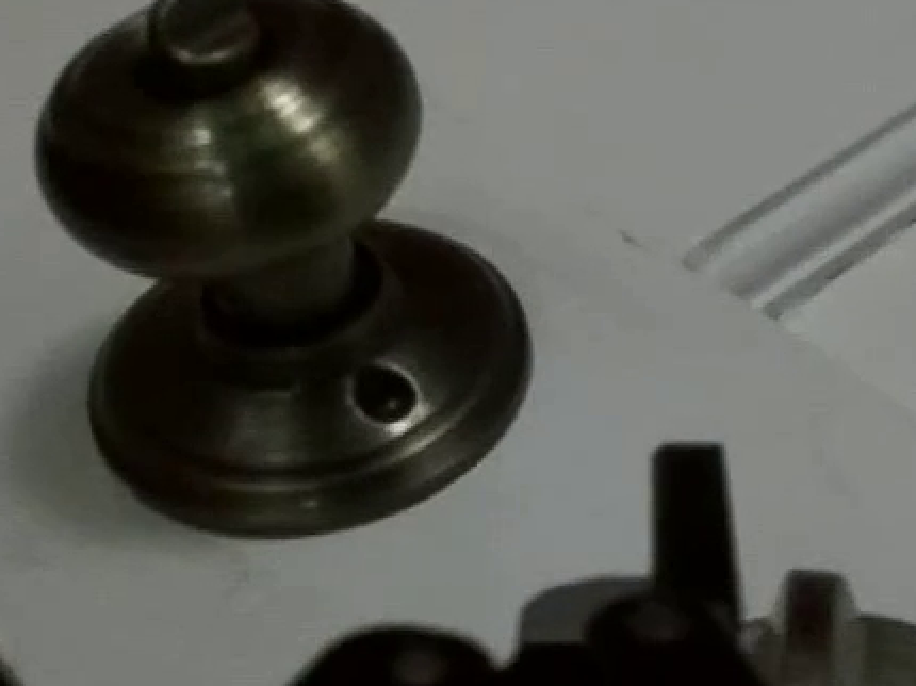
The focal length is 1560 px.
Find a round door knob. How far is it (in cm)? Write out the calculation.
Position in the image: (314, 361)
Endpoints: (144, 10), (372, 517)
Size in pixels = sqrt((372 - 144)**2 + (517 - 10)**2) = 556 px
Physical size ~ 7.7 cm
Distance = focal length * physical size / size in pixels = 1560 * 7.7 / 556 = 21.6 cm
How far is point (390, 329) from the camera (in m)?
0.238
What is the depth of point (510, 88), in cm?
31.0
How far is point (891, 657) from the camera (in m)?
0.196
